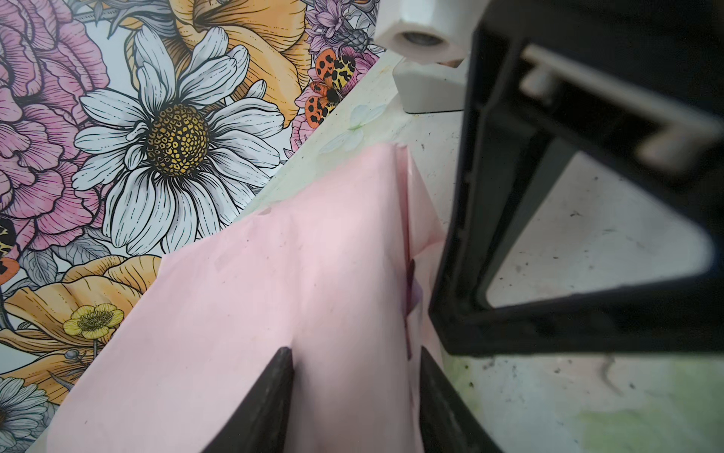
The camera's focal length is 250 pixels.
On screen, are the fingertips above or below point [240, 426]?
above
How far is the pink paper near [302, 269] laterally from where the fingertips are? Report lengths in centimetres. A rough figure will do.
2 cm to the left
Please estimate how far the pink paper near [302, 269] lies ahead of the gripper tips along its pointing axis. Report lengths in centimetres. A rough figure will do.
3 cm
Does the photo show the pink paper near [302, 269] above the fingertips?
yes
